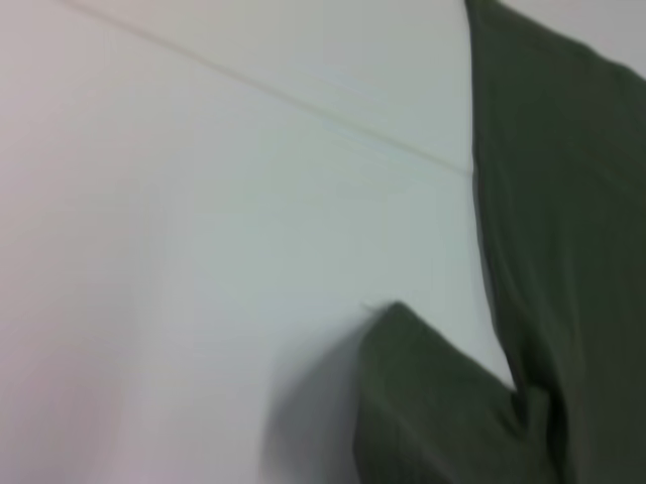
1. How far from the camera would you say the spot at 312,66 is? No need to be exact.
40 cm.
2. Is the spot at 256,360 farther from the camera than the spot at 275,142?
Nope.
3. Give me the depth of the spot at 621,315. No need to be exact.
38 cm.
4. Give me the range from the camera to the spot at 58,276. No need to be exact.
25 cm.
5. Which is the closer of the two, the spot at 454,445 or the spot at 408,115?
The spot at 454,445.
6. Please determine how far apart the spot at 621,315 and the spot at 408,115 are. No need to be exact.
18 cm.
